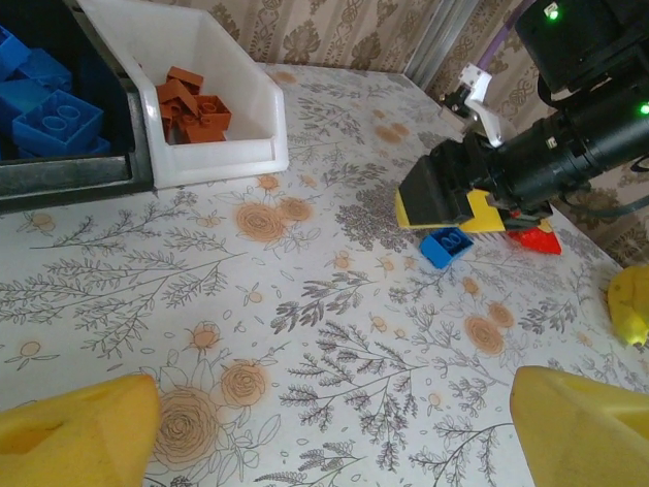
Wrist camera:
* **the red packet at <537, 240> distance to camera:** 47.6 cm
* **pixel <443, 135> or the blue bricks at <50, 115> in front:** the blue bricks at <50, 115>
* **the banana at <628, 303> camera distance:** 43.7 cm
